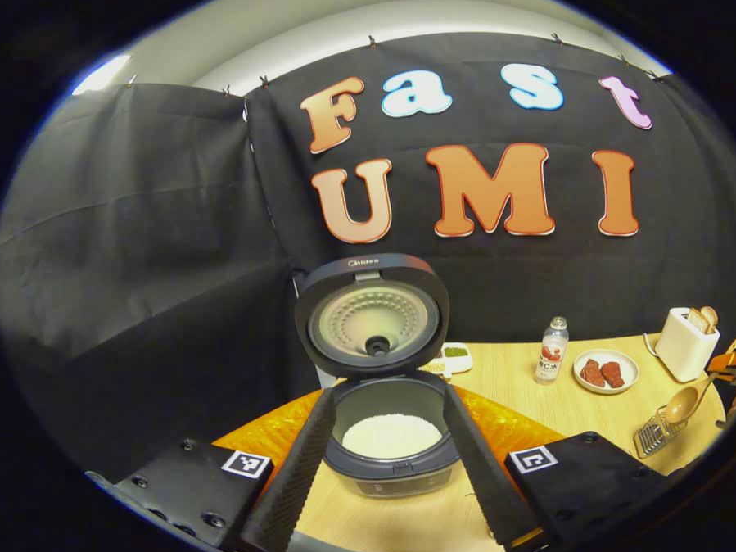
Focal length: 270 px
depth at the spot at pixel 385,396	0.418 meters.
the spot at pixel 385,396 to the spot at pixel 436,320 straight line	0.190 meters.
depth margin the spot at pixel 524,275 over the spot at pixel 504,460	0.607 meters.
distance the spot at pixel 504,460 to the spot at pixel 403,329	0.332 meters.
